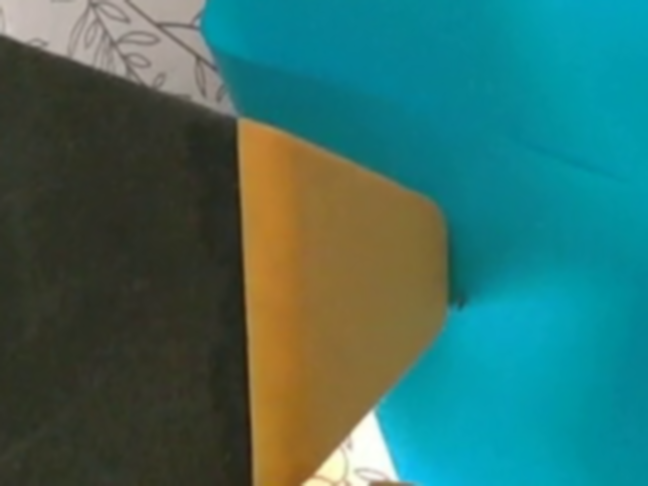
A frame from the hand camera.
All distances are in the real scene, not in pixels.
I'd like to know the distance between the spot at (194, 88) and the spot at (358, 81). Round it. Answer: 3 centimeters.
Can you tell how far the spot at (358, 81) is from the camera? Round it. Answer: 12 centimeters.
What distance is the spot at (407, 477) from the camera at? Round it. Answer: 13 centimeters.
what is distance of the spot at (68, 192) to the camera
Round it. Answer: 8 centimeters.
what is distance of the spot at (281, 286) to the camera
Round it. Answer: 9 centimeters.
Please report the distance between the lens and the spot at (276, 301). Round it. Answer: 9 centimeters.
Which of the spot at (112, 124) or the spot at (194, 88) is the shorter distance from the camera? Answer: The spot at (112, 124).
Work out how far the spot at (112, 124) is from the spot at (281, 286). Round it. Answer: 2 centimeters.
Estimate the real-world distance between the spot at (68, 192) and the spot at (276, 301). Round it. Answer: 2 centimeters.
